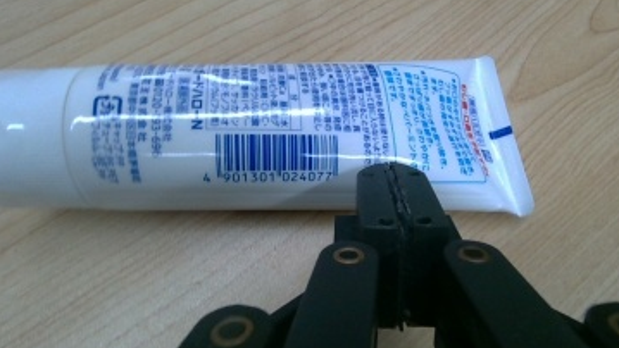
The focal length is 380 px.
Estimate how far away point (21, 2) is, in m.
0.144
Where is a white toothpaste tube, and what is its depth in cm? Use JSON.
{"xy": [121, 136], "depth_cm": 9.9}
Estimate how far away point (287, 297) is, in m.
0.113
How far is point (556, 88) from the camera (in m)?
0.148
